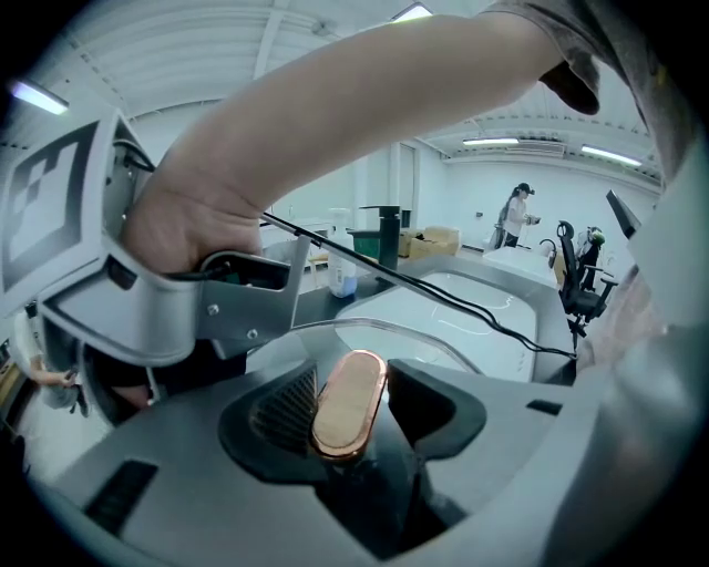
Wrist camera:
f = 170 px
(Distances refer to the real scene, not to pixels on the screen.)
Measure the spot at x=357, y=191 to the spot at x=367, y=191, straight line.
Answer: Approximately 0.31 meters.
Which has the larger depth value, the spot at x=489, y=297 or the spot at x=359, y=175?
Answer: It would be the spot at x=359, y=175.
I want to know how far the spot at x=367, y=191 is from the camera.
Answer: 3.22 meters or so.
